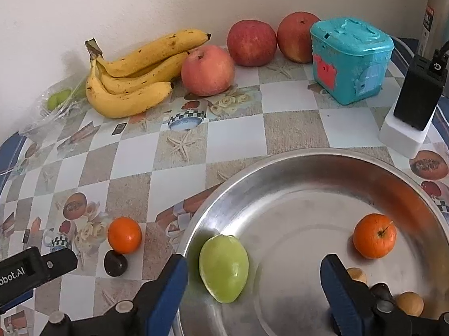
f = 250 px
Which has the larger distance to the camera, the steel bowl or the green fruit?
the steel bowl
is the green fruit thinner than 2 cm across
no
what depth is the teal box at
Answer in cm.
approximately 21 cm
